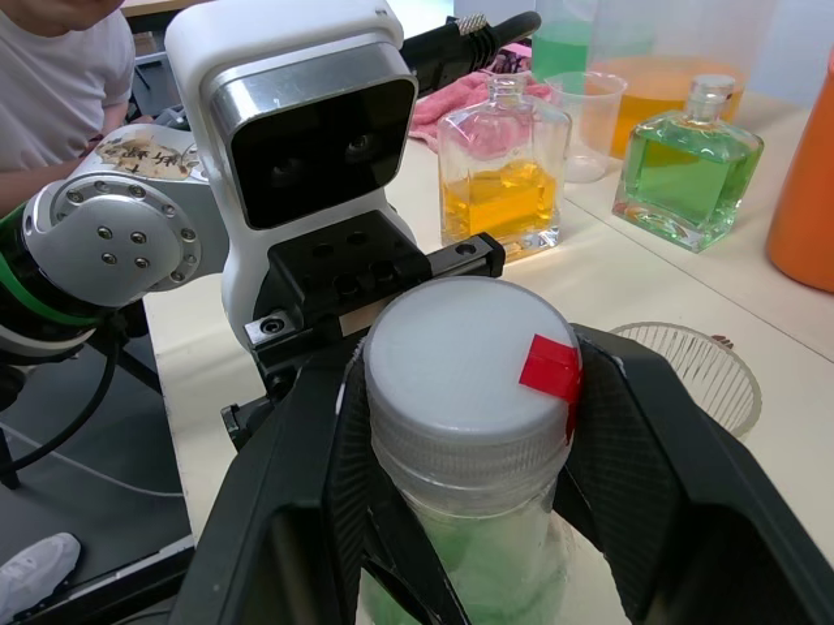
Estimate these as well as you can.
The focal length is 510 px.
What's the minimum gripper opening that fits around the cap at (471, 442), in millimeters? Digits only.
30
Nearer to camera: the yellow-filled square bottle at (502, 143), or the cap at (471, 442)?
cap
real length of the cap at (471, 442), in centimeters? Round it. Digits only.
4
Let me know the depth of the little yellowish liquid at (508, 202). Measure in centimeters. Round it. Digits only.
40
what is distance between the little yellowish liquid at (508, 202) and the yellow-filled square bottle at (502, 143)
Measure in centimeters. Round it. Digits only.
4
